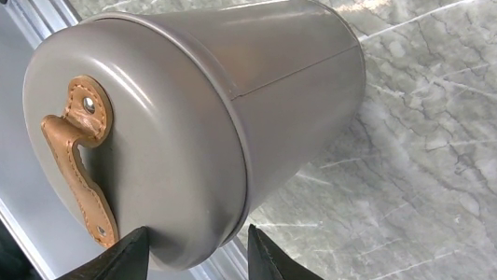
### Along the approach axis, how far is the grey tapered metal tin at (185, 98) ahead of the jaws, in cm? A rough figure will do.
1 cm

